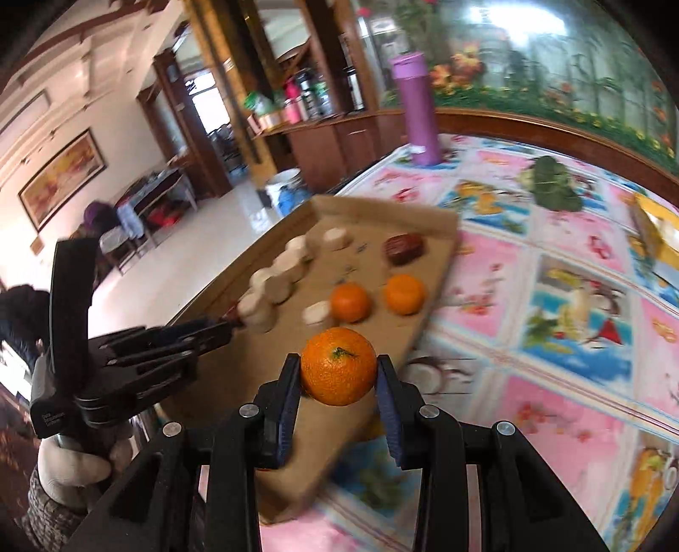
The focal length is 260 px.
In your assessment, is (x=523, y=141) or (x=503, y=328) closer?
(x=503, y=328)

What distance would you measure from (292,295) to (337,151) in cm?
136.7

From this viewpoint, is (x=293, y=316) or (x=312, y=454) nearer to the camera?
(x=312, y=454)

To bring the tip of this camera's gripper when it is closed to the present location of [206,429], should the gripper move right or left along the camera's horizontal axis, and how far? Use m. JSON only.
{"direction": "left", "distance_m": 0.044}

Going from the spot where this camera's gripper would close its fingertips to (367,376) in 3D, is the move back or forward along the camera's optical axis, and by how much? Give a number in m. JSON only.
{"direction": "back", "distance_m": 0.025}

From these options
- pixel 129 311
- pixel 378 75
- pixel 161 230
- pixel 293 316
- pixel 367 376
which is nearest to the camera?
pixel 367 376

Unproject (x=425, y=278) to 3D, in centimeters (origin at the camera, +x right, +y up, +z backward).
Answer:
(8.2, 1.3, -22.9)

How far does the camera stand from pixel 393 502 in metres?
0.115

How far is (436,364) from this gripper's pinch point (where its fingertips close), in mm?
86

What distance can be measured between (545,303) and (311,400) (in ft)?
0.696

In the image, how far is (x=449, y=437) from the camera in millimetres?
63

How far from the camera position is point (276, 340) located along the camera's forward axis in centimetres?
22.4

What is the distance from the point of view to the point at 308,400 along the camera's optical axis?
0.177 m

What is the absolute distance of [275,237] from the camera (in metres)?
0.309

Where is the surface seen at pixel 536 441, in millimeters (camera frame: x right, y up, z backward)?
(129, -96, -109)

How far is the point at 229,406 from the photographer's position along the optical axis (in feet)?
0.615

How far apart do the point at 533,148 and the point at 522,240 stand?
339 millimetres

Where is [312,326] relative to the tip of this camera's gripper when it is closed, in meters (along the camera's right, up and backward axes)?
(-0.019, 0.010, -0.072)

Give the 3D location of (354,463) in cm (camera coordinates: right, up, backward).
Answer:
(1.2, -10.8, -14.0)

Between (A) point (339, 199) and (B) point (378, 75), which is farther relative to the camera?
(B) point (378, 75)

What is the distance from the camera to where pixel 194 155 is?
110.39 inches

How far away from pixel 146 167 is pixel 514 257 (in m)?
5.126

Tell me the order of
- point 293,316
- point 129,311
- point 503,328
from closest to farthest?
point 503,328 → point 293,316 → point 129,311

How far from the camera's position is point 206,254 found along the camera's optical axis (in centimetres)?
206.8

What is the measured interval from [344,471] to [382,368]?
0.292 feet

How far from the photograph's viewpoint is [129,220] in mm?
2492

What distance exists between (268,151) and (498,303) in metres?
2.082
